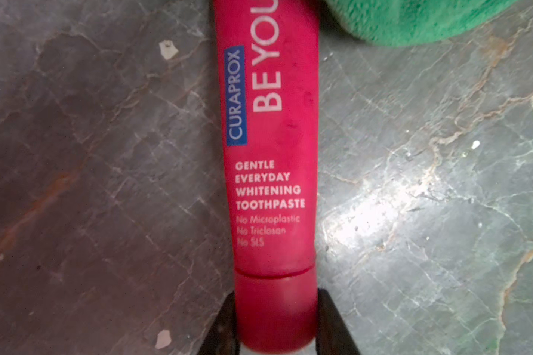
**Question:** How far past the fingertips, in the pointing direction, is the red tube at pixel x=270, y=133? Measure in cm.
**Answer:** About 1.4 cm.

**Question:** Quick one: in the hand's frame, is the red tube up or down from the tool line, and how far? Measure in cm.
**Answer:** Up: 5.9 cm.

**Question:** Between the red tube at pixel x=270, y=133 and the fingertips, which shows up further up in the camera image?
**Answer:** The red tube at pixel x=270, y=133.

